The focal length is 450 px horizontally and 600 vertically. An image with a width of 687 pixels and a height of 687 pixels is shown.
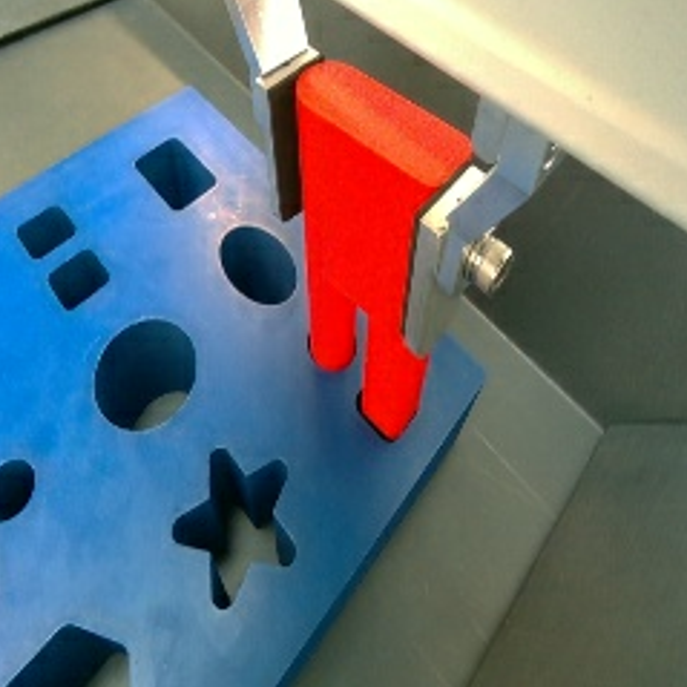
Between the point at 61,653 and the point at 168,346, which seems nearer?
the point at 61,653

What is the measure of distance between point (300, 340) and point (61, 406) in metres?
0.10

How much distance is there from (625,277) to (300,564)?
0.19 meters

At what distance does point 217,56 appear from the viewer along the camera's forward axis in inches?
15.11

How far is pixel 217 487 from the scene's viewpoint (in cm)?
19.1

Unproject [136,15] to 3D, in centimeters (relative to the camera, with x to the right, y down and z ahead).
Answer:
(-19.1, -22.7, 40.6)

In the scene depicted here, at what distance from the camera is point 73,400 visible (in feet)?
0.61

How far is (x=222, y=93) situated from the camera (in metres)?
0.37

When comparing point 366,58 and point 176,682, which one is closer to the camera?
point 176,682

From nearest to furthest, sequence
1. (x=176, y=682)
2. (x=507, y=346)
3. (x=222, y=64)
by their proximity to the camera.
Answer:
(x=176, y=682)
(x=507, y=346)
(x=222, y=64)

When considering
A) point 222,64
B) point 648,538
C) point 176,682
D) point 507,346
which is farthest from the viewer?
point 222,64

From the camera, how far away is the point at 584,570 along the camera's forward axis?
0.20 meters

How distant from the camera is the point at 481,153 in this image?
0.309ft

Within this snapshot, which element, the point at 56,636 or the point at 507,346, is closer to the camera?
the point at 56,636

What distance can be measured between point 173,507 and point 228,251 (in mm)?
109

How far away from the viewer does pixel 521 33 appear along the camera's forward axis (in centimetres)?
6.9

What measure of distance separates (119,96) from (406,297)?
1.084 ft

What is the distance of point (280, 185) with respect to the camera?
14.6 centimetres

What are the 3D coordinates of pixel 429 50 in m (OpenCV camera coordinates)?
(0.016, -0.040, 0.081)

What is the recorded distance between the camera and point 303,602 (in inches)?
6.30

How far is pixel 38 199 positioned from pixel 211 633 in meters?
0.19

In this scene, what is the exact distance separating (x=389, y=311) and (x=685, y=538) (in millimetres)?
150

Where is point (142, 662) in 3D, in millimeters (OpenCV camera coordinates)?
(-67, 80, 147)
